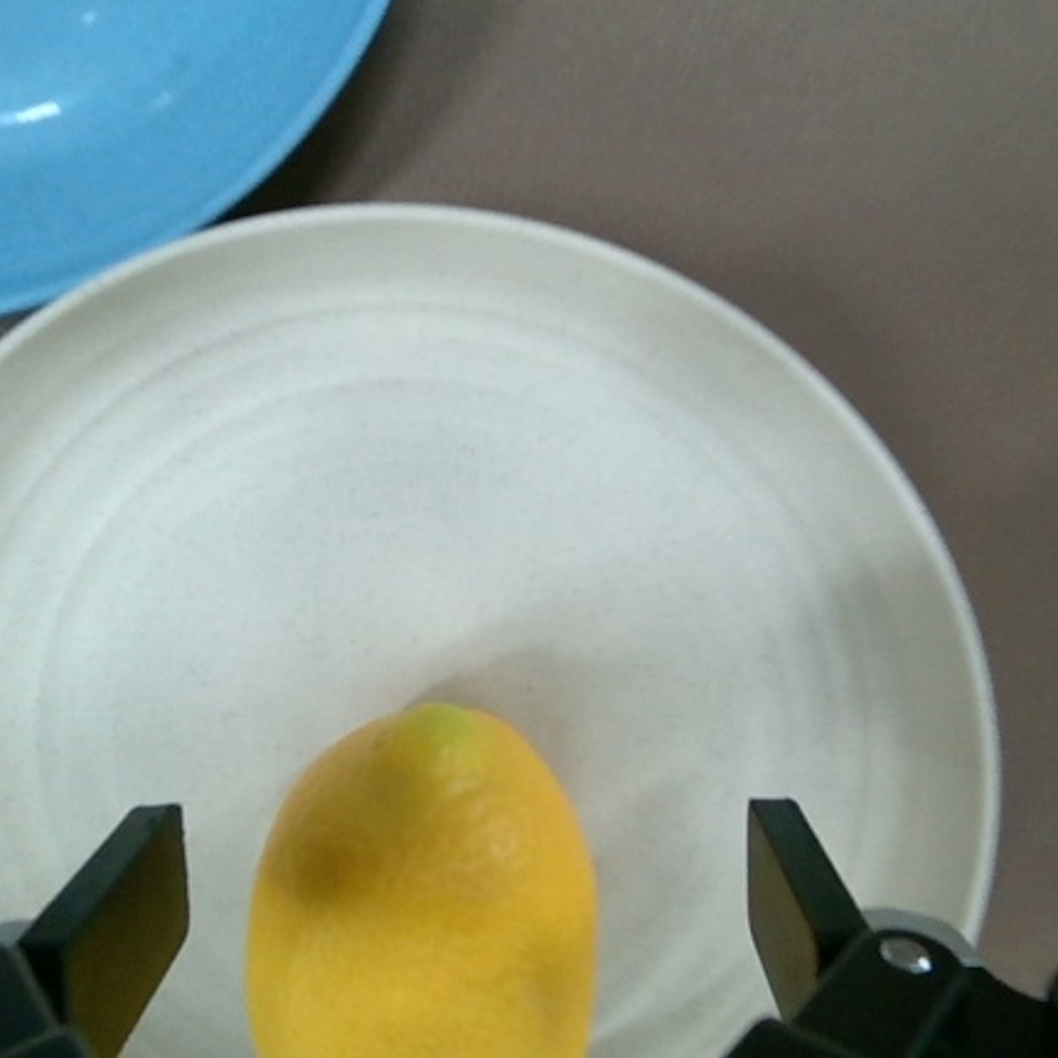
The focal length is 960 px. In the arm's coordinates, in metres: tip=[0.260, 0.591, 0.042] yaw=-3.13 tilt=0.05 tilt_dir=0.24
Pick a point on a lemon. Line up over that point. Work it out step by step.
Lemon: at (426, 901)
Spot straight below the gripper: (467, 817)
Offset right in the picture ≈ -0.005 m
Offset up in the picture ≈ -0.009 m
Picture right, in the arm's axes = (cos(yaw), sin(yaw)) = (cos(-3.13), sin(-3.13)) = (-1.000, -0.012)
Picture up, in the arm's axes = (-sin(yaw), cos(yaw)) = (0.012, -1.000)
Move = offset right * picture right + offset up * picture up = -0.005 * (-1.000, -0.012) + (-0.009) * (0.012, -1.000) = (0.005, 0.009) m
New position = tip + move = (0.260, 0.591) + (0.005, 0.009) = (0.265, 0.600) m
Distance to move = sqrt(0.005^2 + 0.009^2) = 0.010 m
Lined up already (within 0.02 m)? 0.010 < 0.02, so yes
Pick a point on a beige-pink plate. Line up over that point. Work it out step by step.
Beige-pink plate: at (478, 441)
Spot straight below the gripper: (467, 817)
Offset right in the picture ≈ 0.001 m
Offset up in the picture ≈ 0.062 m
Picture right, in the arm's axes = (cos(yaw), sin(yaw)) = (cos(-3.13), sin(-3.13)) = (-1.000, -0.012)
Picture up, in the arm's axes = (-sin(yaw), cos(yaw)) = (0.012, -1.000)
Move = offset right * picture right + offset up * picture up = 0.001 * (-1.000, -0.012) + 0.062 * (0.012, -1.000) = (0.000, -0.062) m
New position = tip + move = (0.260, 0.591) + (0.000, -0.062) = (0.260, 0.529) m
Distance to move = sqrt(0.000^2 + (-0.062)^2) = 0.062 m
Lined up already (within 0.02 m)? 0.062 >= 0.02, so no
